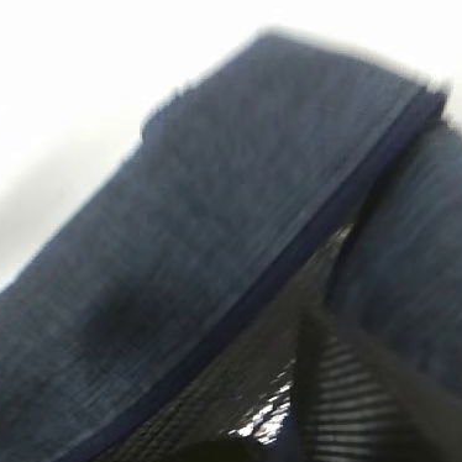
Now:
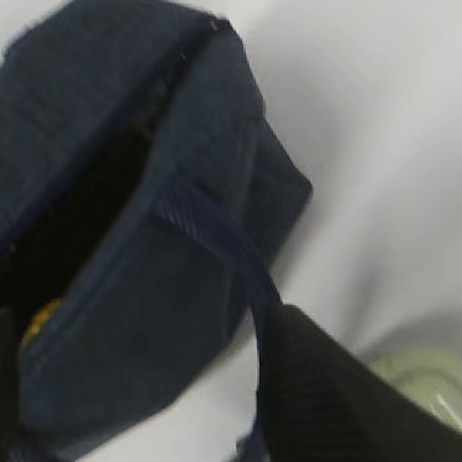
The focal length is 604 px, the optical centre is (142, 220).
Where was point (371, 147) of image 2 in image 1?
out of view
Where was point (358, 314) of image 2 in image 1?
out of view
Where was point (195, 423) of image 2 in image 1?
out of view
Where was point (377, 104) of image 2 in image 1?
out of view
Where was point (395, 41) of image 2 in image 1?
out of view
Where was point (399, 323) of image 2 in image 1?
out of view
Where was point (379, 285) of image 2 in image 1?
out of view
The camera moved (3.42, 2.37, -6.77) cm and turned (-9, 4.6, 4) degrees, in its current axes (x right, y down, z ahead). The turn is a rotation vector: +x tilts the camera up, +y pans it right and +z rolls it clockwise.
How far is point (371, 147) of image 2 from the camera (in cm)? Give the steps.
Match in image 1: out of view, so can't triangulate
Depth: about 37.2 cm
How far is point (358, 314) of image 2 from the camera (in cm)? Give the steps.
Match in image 1: out of view, so can't triangulate
Depth: about 35.0 cm
